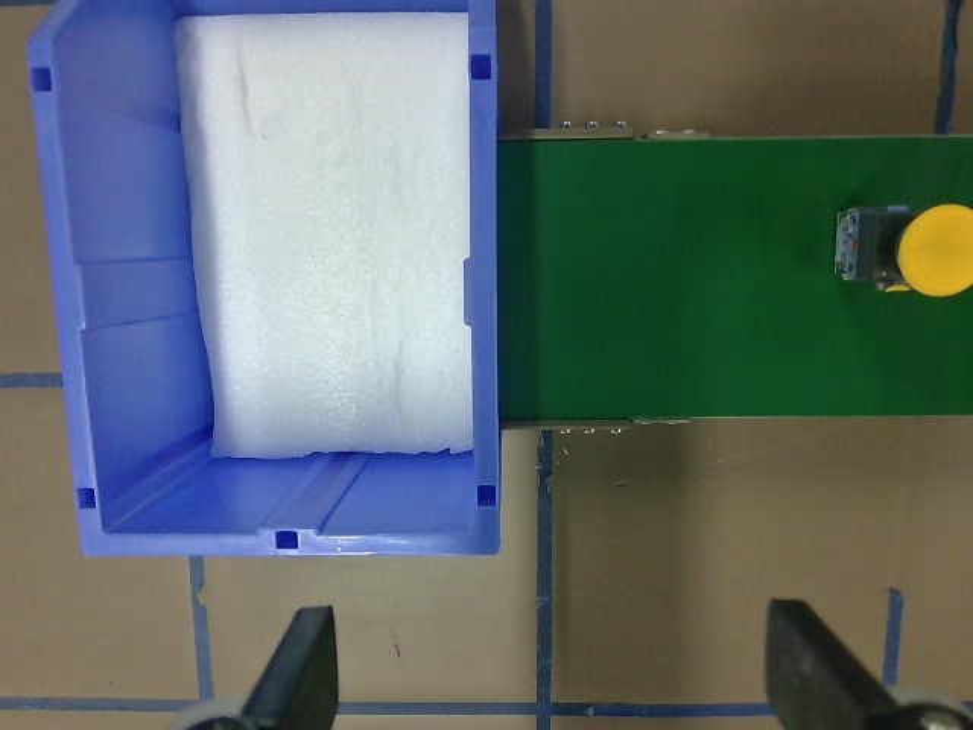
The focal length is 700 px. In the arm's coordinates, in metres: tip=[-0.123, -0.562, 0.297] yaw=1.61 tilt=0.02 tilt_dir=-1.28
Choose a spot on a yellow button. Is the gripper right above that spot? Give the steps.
Yellow button: pixel (937, 239)
Where the gripper would land: (523, 423)
Offset right in the image ≈ 0.178 m
Offset up in the image ≈ 0.092 m
Image right, in the arm's axes = (cos(yaw), sin(yaw)) = (cos(1.61), sin(1.61)) = (-0.039, 0.999)
Image up, in the arm's axes = (-sin(yaw), cos(yaw)) = (-0.999, -0.039)
Move = offset right × image right + offset up × image up = 0.178 × (-0.039, 0.999) + 0.092 × (-0.999, -0.039) = (-0.099, 0.174) m
Goal = tip + move = (-0.123, -0.562) + (-0.099, 0.174) = (-0.222, -0.388) m
Distance to move = √((-0.099)² + 0.174²) = 0.200 m
Lined up (within 0.02 m)? 0.200 ≥ 0.02, so no
